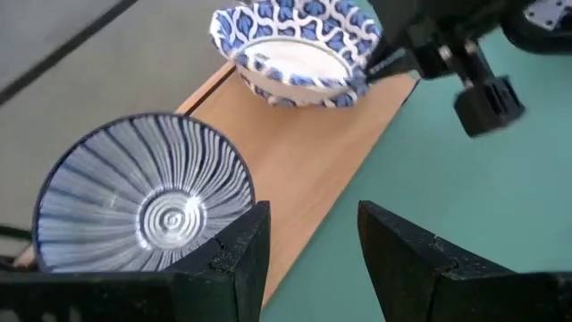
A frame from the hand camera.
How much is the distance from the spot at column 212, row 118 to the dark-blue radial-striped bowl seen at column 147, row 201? 16.2cm
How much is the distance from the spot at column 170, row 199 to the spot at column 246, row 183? 6.7cm
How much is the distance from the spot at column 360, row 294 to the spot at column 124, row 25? 179.1cm
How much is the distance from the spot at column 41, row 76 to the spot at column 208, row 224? 172.5cm
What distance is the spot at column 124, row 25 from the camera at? 154.1cm
